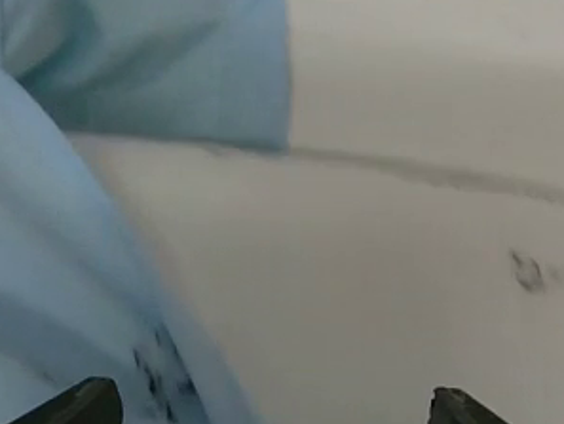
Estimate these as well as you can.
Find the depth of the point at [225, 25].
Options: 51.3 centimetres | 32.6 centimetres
32.6 centimetres
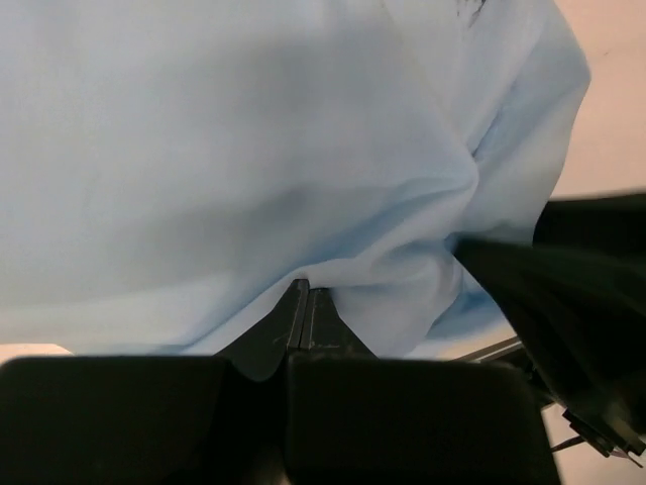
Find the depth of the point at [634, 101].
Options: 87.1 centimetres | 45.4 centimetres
45.4 centimetres
